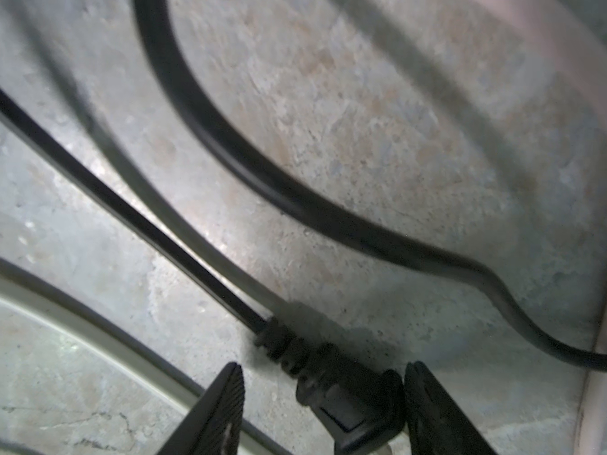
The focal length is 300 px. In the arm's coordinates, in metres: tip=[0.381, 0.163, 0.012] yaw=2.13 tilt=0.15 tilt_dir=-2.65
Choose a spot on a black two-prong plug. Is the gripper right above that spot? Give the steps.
Black two-prong plug: pixel (350, 414)
Going straight down, the gripper lands at: (318, 382)
Gap right in the image ~ 0.010 m
Gap up in the image ~ -0.004 m
Image right, in the arm's axes = (cos(yaw), sin(yaw)) = (cos(2.13), sin(2.13)) = (-0.531, 0.848)
Image up, in the arm's axes = (-sin(yaw), cos(yaw)) = (-0.848, -0.531)
Move = gap right * image right + gap up * image up = 0.010 * (-0.531, 0.848) + (-0.004) * (-0.848, -0.531) = (-0.002, 0.011) m
Goal = tip + move = (0.381, 0.163) + (-0.002, 0.011) = (0.379, 0.174) m
Length of the move = sqrt((-0.002)**2 + 0.011**2) = 0.011 m
Lined up (within 0.02 m)? 0.011 < 0.02, so yes
